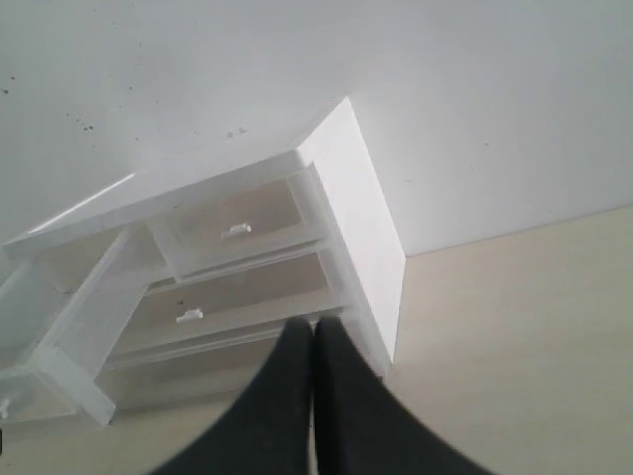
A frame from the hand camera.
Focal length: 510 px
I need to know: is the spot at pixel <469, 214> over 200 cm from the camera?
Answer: no
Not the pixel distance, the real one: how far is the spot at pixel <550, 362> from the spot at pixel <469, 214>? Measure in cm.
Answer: 27.6 cm
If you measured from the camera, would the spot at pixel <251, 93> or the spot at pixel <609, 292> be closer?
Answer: the spot at pixel <609, 292>
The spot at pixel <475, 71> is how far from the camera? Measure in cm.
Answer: 60.2 cm
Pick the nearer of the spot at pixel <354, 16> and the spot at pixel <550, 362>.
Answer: the spot at pixel <550, 362>
